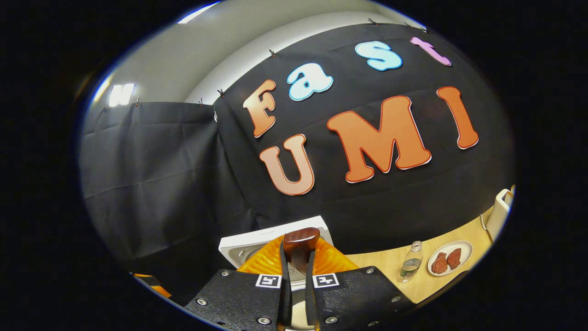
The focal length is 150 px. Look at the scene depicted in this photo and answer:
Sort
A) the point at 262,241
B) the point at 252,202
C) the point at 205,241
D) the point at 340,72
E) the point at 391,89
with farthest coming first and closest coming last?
the point at 252,202 > the point at 205,241 > the point at 340,72 > the point at 391,89 > the point at 262,241

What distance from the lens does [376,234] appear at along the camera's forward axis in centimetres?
51.9

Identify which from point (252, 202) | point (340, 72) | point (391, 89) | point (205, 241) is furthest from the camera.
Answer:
point (252, 202)

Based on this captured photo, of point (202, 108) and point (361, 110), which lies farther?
point (202, 108)

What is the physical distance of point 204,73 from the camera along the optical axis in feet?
3.373

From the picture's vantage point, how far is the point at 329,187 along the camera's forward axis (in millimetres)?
616

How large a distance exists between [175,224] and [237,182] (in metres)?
0.503

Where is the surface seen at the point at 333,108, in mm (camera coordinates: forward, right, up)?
(555, 163, 268)

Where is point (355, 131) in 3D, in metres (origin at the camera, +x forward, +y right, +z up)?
(0.520, 0.237, 0.147)

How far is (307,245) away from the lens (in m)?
0.099

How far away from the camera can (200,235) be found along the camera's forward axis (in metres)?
0.582

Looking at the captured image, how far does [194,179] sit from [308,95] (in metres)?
0.777

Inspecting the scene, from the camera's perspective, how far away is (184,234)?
520 millimetres

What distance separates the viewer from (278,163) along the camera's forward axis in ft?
2.445

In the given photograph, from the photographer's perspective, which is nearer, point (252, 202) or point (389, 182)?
point (389, 182)

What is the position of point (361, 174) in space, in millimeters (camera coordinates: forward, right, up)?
(533, 264, -38)

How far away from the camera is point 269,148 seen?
75.9 cm

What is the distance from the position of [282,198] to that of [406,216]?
627 mm

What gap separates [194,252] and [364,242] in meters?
0.858

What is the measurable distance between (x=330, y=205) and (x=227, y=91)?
108.9 cm

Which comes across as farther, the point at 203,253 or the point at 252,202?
the point at 252,202

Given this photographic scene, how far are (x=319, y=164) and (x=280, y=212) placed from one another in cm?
40.7

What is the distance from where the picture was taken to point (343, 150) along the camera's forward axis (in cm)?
55.9
